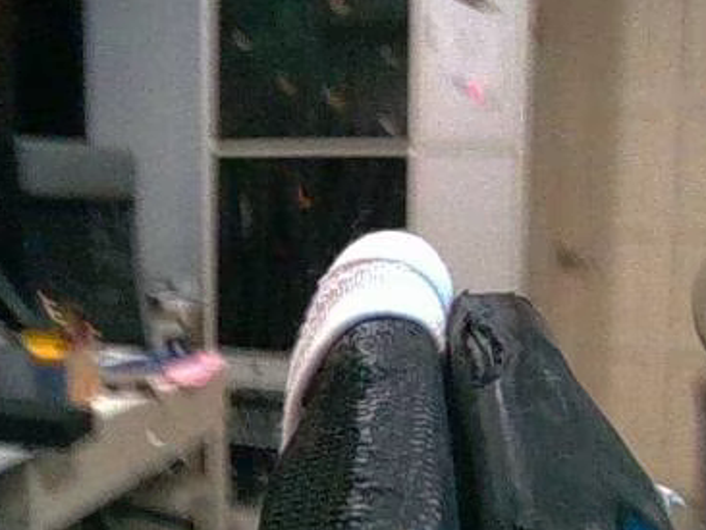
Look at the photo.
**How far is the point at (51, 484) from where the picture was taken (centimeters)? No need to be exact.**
About 106 centimeters from the camera.

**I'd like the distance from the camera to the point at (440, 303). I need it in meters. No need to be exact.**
0.09 meters.

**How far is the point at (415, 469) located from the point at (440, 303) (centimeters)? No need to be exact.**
About 3 centimeters apart.

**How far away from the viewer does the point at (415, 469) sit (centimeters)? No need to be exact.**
About 6 centimeters from the camera.

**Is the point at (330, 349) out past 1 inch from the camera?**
yes

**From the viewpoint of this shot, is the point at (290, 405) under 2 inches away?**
no

